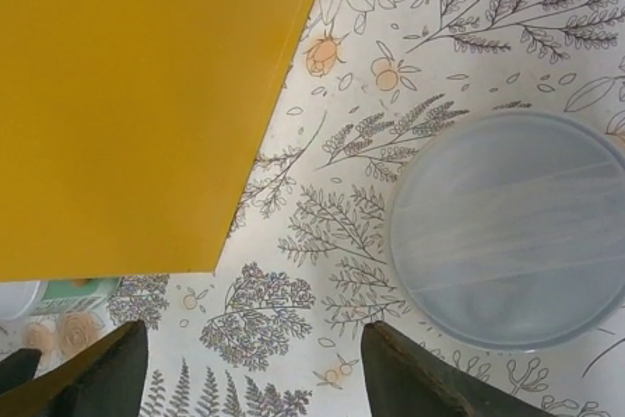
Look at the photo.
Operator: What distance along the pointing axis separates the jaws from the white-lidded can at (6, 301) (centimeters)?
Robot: about 9.6 centimeters
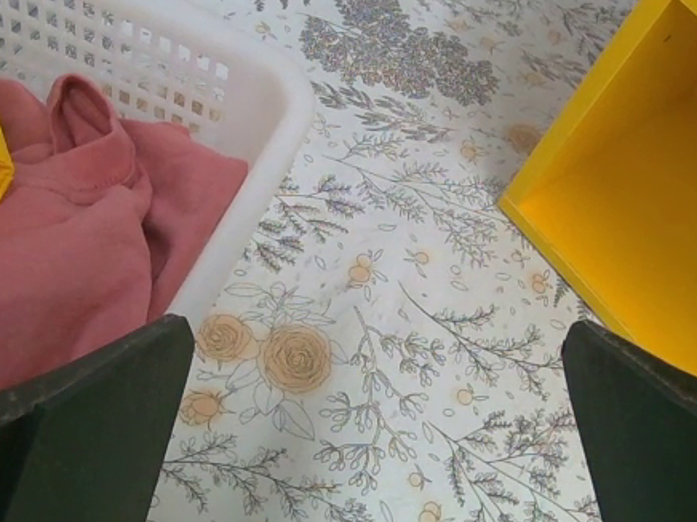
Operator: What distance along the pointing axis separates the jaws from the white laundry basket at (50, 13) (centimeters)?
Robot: about 21.1 centimeters
